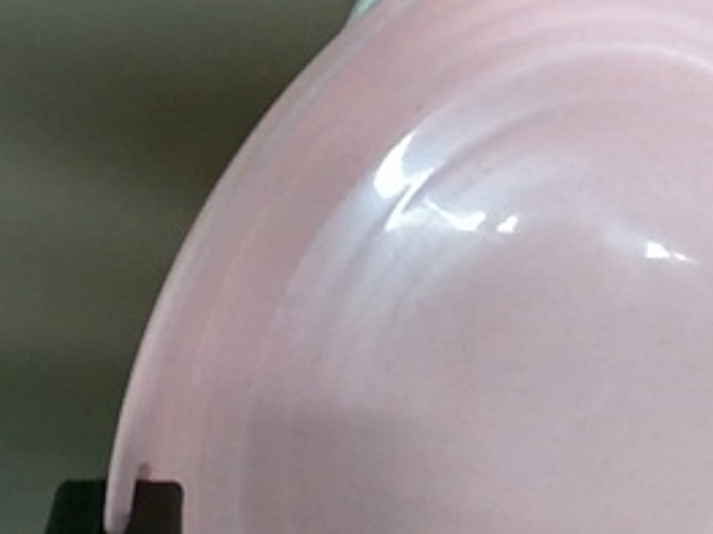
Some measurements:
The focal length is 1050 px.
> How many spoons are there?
None are visible
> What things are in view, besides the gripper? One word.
Plate
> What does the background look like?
A plain, blurry grey surface
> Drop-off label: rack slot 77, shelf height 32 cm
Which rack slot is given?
The rack slot given is 77.
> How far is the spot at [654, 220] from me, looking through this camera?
17.4 cm
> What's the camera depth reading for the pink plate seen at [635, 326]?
17.9 cm
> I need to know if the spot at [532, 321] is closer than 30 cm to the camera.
yes
